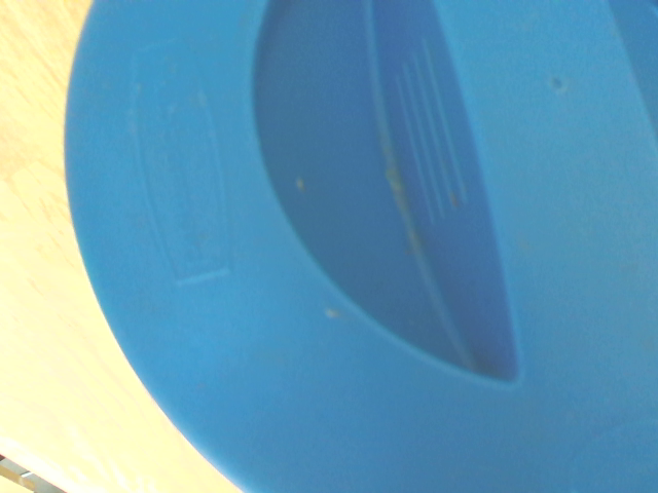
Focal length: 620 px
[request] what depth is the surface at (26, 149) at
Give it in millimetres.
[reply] 299
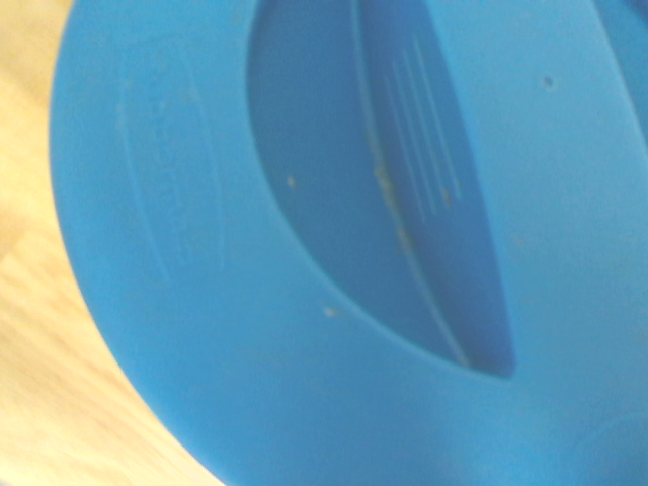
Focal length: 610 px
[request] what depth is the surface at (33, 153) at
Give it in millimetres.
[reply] 375
